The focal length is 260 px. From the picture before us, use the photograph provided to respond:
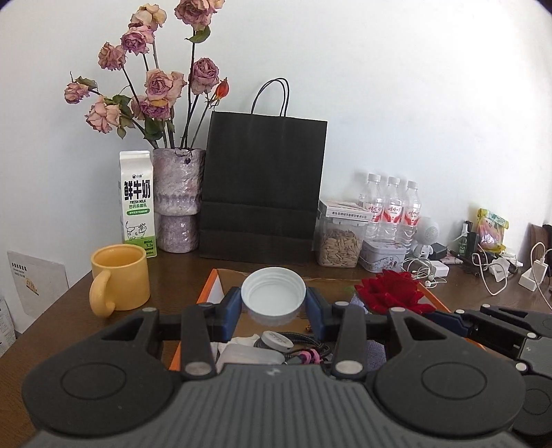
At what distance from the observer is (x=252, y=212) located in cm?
55.2

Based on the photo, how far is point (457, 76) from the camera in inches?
22.31

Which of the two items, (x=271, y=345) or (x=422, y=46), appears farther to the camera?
(x=422, y=46)

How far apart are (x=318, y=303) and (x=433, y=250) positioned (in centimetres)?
72.2

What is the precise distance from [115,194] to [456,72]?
1.129 meters

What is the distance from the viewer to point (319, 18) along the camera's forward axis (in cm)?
52.0

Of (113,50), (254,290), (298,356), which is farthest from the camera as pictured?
(113,50)

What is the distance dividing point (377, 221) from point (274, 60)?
495 mm

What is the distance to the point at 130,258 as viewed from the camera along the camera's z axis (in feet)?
1.254

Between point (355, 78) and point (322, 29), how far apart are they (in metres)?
0.169

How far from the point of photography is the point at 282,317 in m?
0.136

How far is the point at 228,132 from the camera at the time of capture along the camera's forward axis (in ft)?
1.682

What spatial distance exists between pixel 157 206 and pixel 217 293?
29.1 cm

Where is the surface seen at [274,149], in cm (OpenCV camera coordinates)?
(0.1, -17.0, 52.3)

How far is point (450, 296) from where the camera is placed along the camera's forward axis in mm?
469

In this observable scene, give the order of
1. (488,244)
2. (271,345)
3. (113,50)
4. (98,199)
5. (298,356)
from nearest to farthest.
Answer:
(298,356), (271,345), (113,50), (98,199), (488,244)

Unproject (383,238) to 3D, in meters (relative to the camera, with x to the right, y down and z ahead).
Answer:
(0.286, 0.024, 0.636)

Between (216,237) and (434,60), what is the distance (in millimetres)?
834

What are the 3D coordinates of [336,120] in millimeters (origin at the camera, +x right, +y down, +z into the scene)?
(160, -283, 607)

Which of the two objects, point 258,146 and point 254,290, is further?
point 258,146

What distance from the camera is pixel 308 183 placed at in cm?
53.5

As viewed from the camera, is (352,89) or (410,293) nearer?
(410,293)

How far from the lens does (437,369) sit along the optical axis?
50mm
